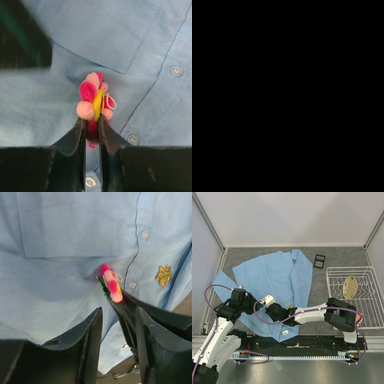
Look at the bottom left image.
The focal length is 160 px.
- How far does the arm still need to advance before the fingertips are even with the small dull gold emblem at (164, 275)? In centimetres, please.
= 14.2
